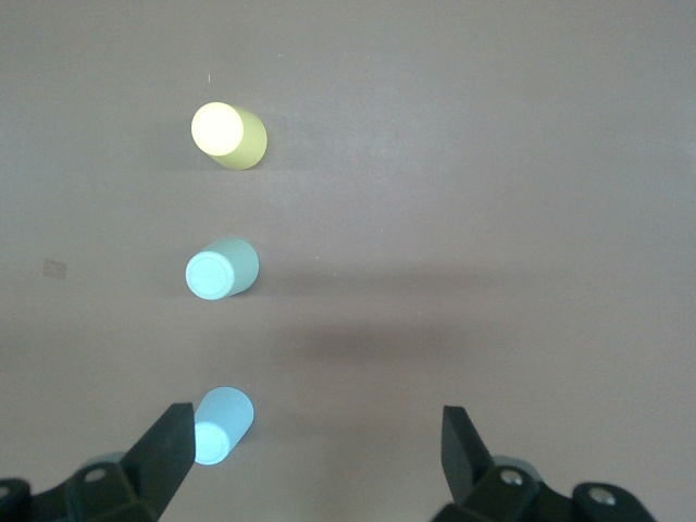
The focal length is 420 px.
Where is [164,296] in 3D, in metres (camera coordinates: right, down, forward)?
(-0.251, 0.045, 0.567)

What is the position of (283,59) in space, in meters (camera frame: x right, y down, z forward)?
(-0.084, -0.253, 0.521)

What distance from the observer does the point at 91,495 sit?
0.323 feet

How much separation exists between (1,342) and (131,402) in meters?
0.195

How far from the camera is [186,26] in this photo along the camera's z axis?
1.694 ft

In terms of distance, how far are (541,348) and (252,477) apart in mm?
447

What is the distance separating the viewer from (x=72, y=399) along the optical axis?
59.0 centimetres

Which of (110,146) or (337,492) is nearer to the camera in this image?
(110,146)

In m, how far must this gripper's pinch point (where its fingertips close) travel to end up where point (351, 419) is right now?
0.455

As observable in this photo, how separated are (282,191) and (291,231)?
5.2 cm

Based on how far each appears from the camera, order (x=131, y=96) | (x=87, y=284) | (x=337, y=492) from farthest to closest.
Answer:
(x=337, y=492)
(x=87, y=284)
(x=131, y=96)

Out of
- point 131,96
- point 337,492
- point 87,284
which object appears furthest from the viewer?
point 337,492

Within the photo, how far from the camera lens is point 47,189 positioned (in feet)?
1.795

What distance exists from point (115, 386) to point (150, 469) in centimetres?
55.6

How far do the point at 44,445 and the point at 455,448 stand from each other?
69.9cm

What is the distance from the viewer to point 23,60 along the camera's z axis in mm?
523

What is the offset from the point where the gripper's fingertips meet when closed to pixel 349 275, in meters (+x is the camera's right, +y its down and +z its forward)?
(0.009, -0.043, 0.396)

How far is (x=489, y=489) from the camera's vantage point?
0.102 meters

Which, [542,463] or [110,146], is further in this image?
[542,463]

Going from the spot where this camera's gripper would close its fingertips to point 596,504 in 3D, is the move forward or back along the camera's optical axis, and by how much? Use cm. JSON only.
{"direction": "back", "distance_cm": 7.0}

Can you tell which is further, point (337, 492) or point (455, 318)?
point (337, 492)

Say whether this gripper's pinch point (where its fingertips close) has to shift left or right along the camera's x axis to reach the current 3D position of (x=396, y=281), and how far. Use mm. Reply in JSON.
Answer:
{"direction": "right", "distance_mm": 71}

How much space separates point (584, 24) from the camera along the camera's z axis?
511mm

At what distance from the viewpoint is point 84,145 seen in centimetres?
53.8

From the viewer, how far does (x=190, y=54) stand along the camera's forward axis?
0.521m

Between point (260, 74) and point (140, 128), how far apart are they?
169mm

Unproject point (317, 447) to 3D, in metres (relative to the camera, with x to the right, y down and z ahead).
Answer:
(-0.048, 0.263, 0.596)
